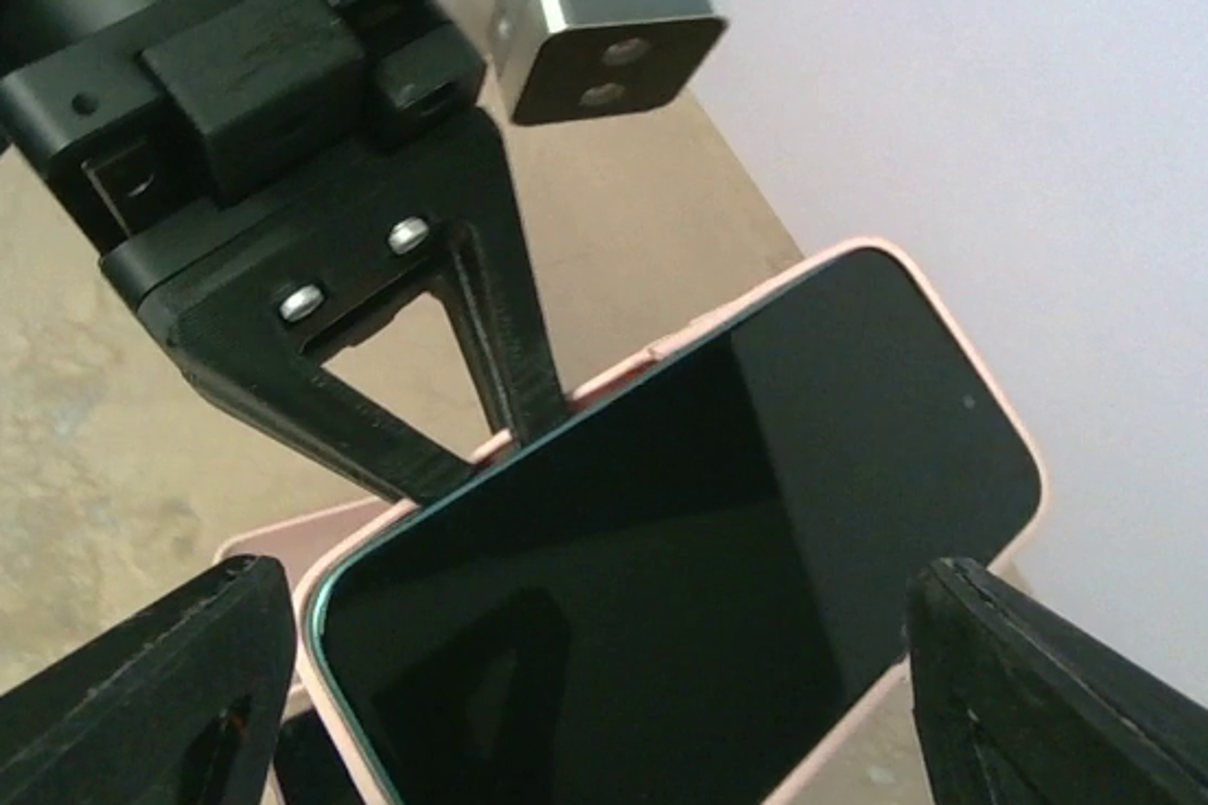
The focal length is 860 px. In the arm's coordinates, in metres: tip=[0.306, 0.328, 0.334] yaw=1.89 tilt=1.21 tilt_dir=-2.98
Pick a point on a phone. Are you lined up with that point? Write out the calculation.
Phone: at (622, 639)
Where the gripper would land, going straight down: (475, 720)
Gap right in the picture ≈ 0.023 m
Gap up in the picture ≈ 0.015 m
Picture right, in the arm's axes = (cos(yaw), sin(yaw)) = (cos(1.89), sin(1.89)) = (-0.314, 0.949)
Picture up, in the arm's axes = (-sin(yaw), cos(yaw)) = (-0.949, -0.314)
Move = gap right × picture right + gap up × picture up = 0.023 × (-0.314, 0.949) + 0.015 × (-0.949, -0.314) = (-0.021, 0.017) m
New position = tip + move = (0.306, 0.328) + (-0.021, 0.017) = (0.285, 0.345) m
Distance to move = √((-0.021)² + 0.017²) = 0.027 m
Lined up (within 0.02 m)? 0.027 ≥ 0.02, so no
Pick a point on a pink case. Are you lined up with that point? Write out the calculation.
Pink case: at (296, 541)
Where the gripper would land, going straight down: (475, 720)
Gap right in the picture ≈ -0.024 m
Gap up in the picture ≈ 0.143 m
Picture right, in the arm's axes = (cos(yaw), sin(yaw)) = (cos(1.89), sin(1.89)) = (-0.314, 0.949)
Picture up, in the arm's axes = (-sin(yaw), cos(yaw)) = (-0.949, -0.314)
Move = gap right × picture right + gap up × picture up = -0.024 × (-0.314, 0.949) + 0.143 × (-0.949, -0.314) = (-0.128, -0.068) m
New position = tip + move = (0.306, 0.328) + (-0.128, -0.068) = (0.178, 0.260) m
Distance to move = √((-0.128)² + (-0.068)²) = 0.145 m
Lined up (within 0.02 m)? 0.145 ≥ 0.02, so no
